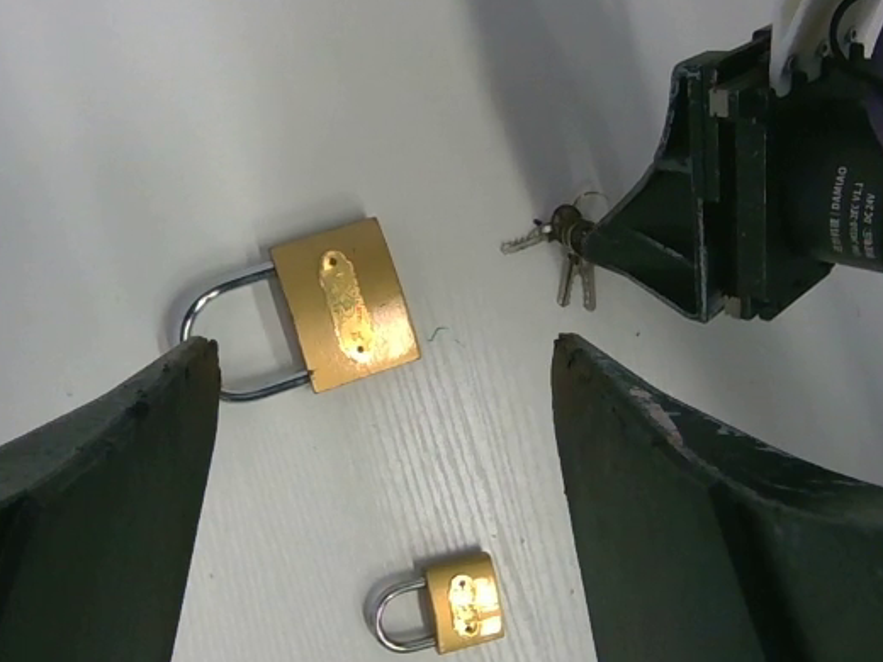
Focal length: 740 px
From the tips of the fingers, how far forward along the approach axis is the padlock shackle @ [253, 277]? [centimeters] 12 cm from the fingertips.
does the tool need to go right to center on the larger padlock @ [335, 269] no
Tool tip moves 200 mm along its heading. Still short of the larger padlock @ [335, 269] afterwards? no
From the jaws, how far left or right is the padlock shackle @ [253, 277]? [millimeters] Estimate: 59 mm to the left.
